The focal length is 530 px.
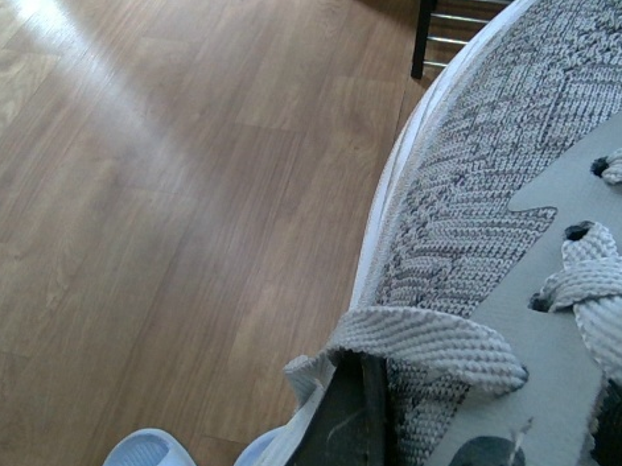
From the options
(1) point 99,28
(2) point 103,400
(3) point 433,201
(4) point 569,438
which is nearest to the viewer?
(4) point 569,438

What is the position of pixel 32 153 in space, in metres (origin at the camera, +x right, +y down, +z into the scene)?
(-0.390, -0.112, 0.751)

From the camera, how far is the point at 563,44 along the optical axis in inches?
4.43

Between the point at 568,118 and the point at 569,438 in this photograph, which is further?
the point at 568,118

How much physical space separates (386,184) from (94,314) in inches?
21.53

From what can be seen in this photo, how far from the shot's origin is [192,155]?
737 millimetres

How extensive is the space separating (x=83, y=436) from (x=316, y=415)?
554 mm

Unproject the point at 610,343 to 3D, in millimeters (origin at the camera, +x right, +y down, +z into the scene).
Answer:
(37, 14, 63)

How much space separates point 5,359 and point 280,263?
12.41 inches

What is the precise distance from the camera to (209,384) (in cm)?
56.4

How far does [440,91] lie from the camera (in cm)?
13.8

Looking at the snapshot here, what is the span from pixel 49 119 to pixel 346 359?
831 mm

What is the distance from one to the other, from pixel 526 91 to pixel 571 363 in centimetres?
6.4

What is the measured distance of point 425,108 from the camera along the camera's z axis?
0.473 ft

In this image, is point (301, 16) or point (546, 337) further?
point (301, 16)

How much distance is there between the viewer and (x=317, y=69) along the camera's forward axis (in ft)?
2.72

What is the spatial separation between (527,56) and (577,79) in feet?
0.06

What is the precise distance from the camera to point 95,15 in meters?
0.94

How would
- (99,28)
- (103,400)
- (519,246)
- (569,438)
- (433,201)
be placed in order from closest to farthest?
(569,438), (519,246), (433,201), (103,400), (99,28)

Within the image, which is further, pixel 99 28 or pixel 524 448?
pixel 99 28

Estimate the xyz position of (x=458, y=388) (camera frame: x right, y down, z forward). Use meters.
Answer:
(0.020, 0.021, 0.070)

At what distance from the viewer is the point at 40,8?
95.9 centimetres

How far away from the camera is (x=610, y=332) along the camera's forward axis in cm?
6.3
